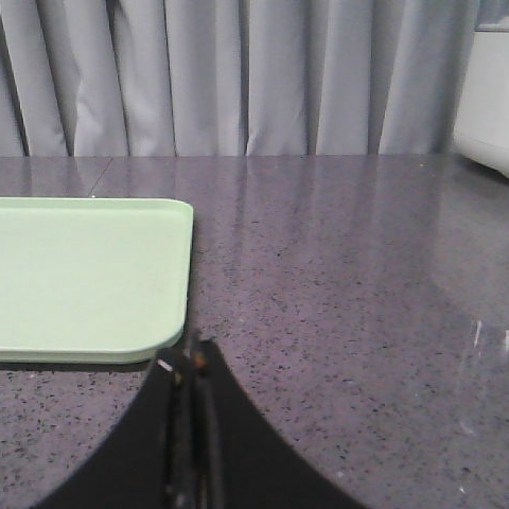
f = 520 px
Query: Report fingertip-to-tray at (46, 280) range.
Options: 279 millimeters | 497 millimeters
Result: 279 millimeters
